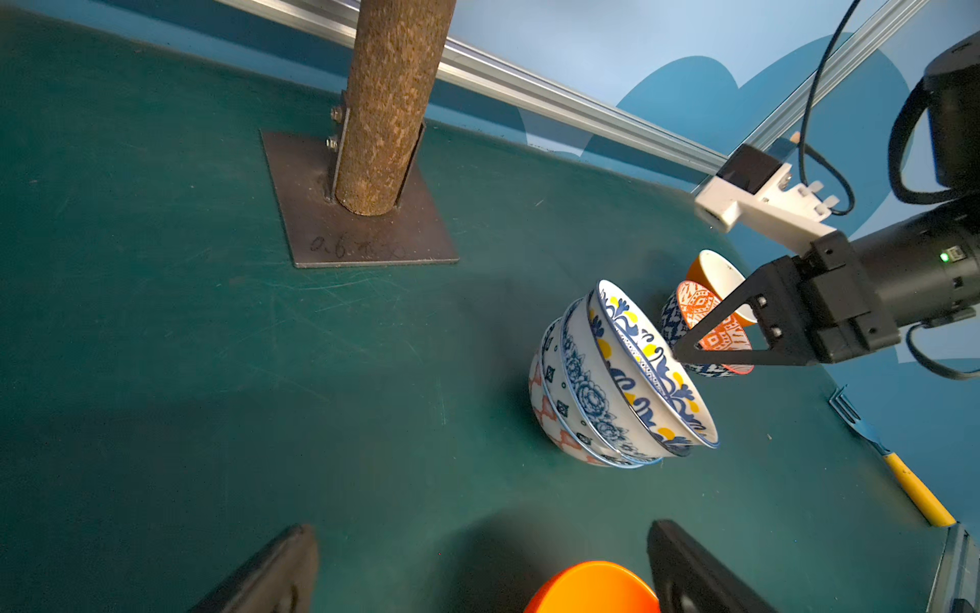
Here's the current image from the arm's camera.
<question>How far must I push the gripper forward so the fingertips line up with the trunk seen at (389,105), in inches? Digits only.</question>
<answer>7.9</answer>
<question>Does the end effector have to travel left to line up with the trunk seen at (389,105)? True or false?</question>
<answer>True.</answer>
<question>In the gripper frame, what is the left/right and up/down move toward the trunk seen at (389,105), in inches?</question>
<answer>2.4 to the left and 4.2 up</answer>
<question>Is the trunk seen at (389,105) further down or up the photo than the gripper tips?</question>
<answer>Up.</answer>
